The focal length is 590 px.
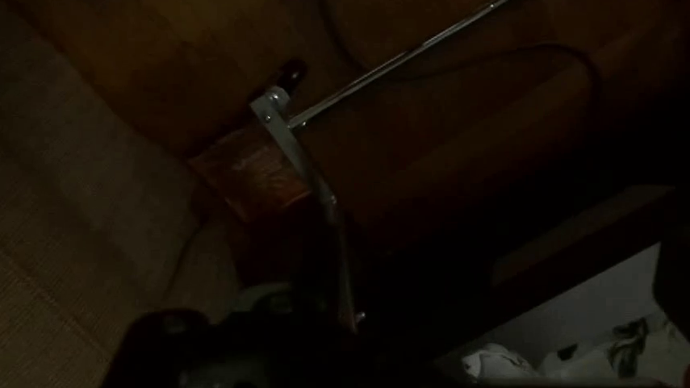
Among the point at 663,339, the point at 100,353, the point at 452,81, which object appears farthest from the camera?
the point at 452,81

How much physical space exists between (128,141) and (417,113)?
0.389 metres

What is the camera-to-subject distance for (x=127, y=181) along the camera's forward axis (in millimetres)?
697

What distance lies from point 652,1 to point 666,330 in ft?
2.019

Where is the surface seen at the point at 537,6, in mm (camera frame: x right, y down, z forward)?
(267, -260, 796)

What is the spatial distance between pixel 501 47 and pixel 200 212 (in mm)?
474

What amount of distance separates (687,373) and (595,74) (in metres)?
0.615

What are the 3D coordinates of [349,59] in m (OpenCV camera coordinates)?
(0.007, -0.184, 0.804)

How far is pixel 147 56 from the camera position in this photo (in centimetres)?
77.3

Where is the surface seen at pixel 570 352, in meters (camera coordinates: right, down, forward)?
(0.169, 0.119, 0.436)

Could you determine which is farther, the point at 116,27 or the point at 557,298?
the point at 116,27

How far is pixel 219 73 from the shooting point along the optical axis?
0.794m

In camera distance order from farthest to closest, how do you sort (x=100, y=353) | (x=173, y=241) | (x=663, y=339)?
(x=173, y=241) > (x=100, y=353) > (x=663, y=339)

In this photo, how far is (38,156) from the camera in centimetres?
57.4

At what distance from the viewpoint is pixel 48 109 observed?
2.093 feet

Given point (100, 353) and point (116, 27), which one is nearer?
point (100, 353)

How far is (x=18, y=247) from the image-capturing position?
47.0 centimetres

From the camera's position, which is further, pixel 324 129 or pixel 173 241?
pixel 324 129

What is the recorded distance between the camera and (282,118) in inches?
31.19

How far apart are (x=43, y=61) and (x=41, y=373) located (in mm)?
372

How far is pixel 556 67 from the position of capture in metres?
0.840

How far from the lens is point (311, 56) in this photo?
79.7cm

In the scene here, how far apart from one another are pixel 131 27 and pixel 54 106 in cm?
16.2
